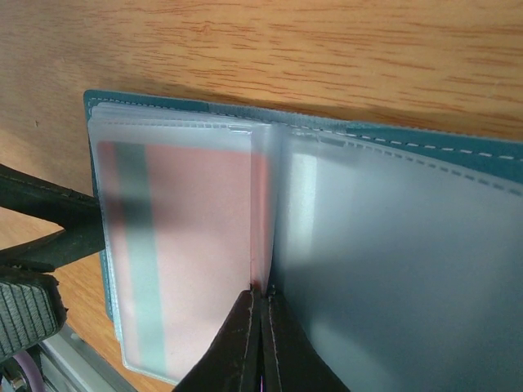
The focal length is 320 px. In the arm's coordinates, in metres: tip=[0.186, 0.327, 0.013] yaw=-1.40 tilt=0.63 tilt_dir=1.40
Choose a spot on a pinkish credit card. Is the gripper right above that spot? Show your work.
Pinkish credit card: at (260, 221)
Spot straight below the gripper: (263, 305)
Gap right in the picture ≈ 0.002 m
Gap up in the picture ≈ 0.029 m
Picture right, in the arm's axes = (cos(yaw), sin(yaw)) = (cos(-1.40), sin(-1.40)) = (0.170, -0.985)
Picture up, in the arm's axes = (-sin(yaw), cos(yaw)) = (0.985, 0.170)
Move = gap right × picture right + gap up × picture up = 0.002 × (0.170, -0.985) + 0.029 × (0.985, 0.170) = (0.029, 0.003) m
Goal = tip + move = (0.186, 0.327) + (0.029, 0.003) = (0.215, 0.330) m
Distance to move = √(0.029² + 0.003²) = 0.029 m
Lined up (within 0.02 m)? 0.029 ≥ 0.02, so no
